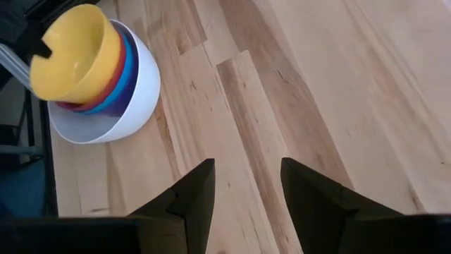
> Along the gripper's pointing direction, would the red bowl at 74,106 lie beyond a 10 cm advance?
yes
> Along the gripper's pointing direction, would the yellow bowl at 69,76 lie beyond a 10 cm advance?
yes
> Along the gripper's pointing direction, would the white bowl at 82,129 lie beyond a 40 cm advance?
no
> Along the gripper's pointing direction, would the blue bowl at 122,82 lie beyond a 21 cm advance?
no
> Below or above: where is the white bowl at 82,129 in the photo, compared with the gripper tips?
above
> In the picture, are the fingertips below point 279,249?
no
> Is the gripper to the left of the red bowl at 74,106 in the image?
no
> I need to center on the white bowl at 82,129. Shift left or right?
left
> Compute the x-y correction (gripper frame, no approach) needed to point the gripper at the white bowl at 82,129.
20.2 cm left, then 4.8 cm down
